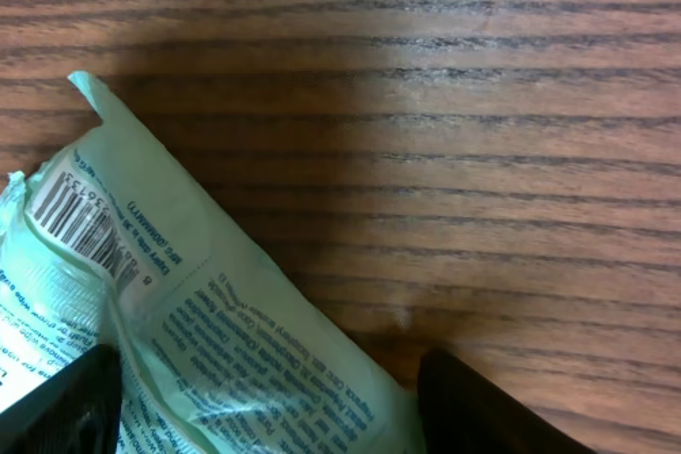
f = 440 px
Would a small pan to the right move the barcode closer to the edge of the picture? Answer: yes
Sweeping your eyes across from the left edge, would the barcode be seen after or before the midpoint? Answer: before
